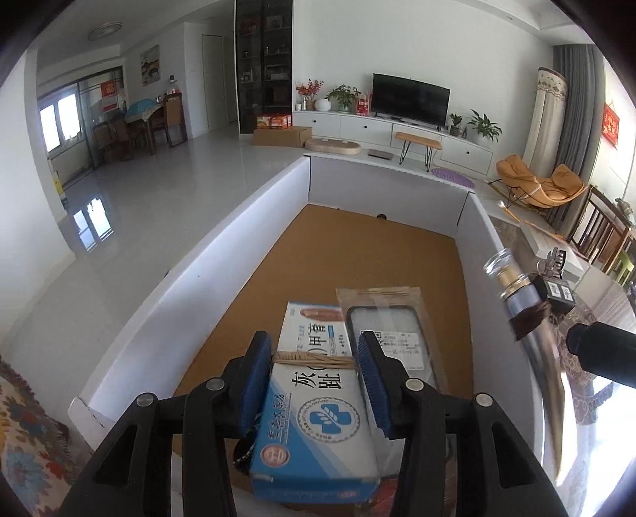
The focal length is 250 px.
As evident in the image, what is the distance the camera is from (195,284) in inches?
8.91

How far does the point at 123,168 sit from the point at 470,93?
5.03 meters

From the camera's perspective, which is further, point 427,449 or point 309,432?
point 309,432

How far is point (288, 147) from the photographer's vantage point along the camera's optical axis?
8.636 ft

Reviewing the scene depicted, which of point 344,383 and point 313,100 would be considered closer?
point 344,383

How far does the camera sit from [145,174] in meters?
2.56

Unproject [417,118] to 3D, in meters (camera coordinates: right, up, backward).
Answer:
(1.240, 1.831, -2.245)

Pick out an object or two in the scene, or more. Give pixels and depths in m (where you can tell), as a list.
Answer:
- large white-walled box (207, 278): 0.243 m
- blue-and-white nail cream box (313, 414): 0.078 m
- bagged phone case (392, 318)

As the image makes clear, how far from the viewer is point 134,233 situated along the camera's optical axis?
1.60 metres

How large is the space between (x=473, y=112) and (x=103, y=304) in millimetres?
3848

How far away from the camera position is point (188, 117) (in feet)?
10.51

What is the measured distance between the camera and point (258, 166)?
7.506ft

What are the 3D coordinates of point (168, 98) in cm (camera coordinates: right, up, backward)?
(-234.2, 290.6, -273.8)

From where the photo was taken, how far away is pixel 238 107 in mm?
2810

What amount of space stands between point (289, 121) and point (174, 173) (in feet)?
4.99

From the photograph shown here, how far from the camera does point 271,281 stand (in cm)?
32.2

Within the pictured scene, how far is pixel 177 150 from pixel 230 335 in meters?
4.07

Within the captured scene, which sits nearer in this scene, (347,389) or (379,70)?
(347,389)
